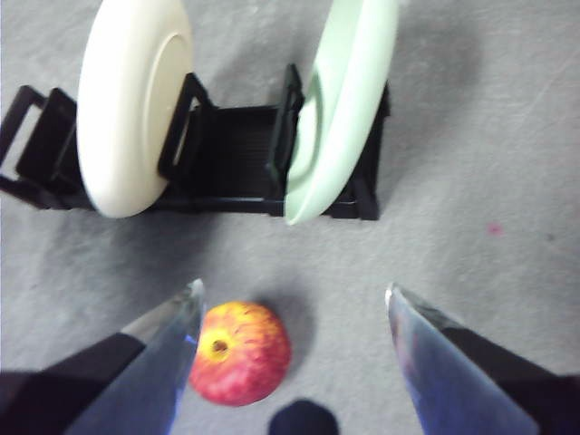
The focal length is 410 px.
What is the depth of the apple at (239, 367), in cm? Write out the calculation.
Physical size ~ 7.0 cm
Edge pixels: (230, 405), (256, 303)
Size in the image = sqrt((256 - 230)**2 + (405 - 303)**2) = 105 px
Depth = focal length * physical size / size in the image = 410 * 7.0 / 105 = 27.3 cm
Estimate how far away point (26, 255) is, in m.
0.46
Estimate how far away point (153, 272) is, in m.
0.40
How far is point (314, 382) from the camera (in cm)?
31.1
